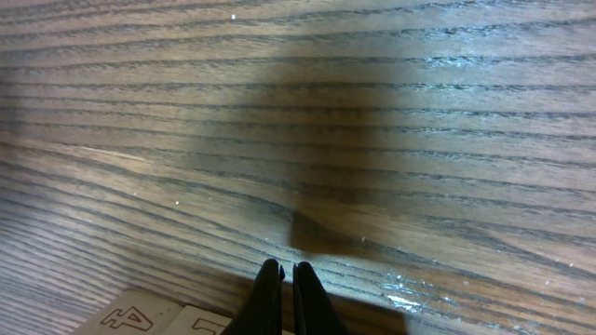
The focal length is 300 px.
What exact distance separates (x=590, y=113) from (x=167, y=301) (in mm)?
160

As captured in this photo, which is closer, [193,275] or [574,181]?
[574,181]

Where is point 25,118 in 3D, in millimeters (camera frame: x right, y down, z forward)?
(-114, -20, 126)

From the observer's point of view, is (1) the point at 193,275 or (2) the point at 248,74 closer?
(2) the point at 248,74

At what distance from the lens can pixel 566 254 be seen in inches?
3.58

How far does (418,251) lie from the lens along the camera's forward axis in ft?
0.331

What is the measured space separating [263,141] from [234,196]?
0.078 ft

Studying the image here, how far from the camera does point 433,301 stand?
10.3 cm

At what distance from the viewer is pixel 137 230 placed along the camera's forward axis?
124 millimetres

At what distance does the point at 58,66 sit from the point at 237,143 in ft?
0.264

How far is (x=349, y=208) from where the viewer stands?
103mm

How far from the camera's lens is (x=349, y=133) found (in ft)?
0.323

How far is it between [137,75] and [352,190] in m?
0.089

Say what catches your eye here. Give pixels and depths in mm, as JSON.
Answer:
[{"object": "pale cream cube", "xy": [140, 315], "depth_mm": 118}]

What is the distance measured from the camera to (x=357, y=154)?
0.326ft

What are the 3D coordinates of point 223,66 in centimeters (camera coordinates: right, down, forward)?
(-2.4, -3.4, 10.4)

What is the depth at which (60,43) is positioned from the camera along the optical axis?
4.56 inches
